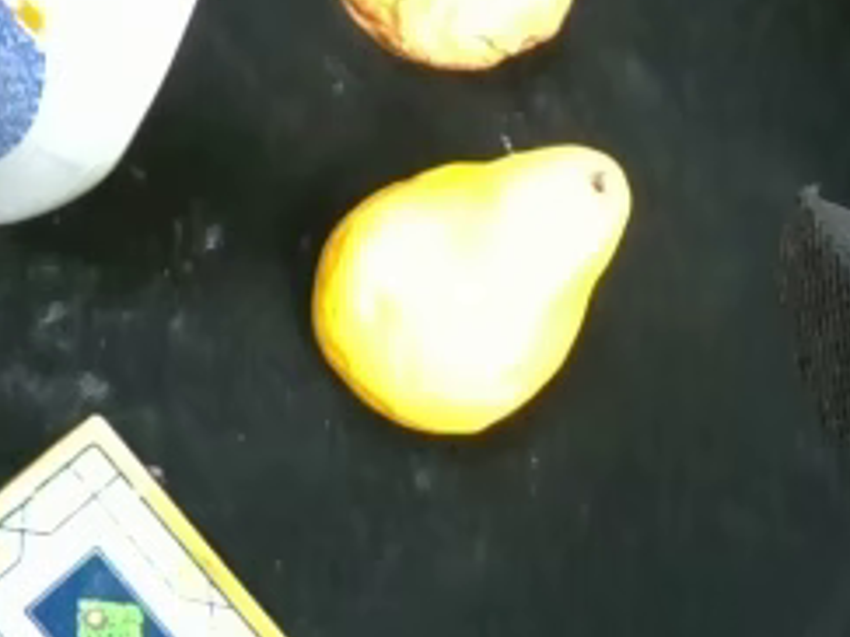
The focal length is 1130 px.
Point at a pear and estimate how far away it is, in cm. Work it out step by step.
Location: (466, 260)
Endpoints: (393, 416), (512, 155)
Span in the image = √((512 − 393)² + (416 − 155)²) = 287 px
True span ≈ 7.3 cm
Distance = focal length × true span / span in the image = 1130 × 7.3 / 287 = 28.7 cm
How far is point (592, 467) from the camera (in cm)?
32.9
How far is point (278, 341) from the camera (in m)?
0.308
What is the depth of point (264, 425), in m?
0.299
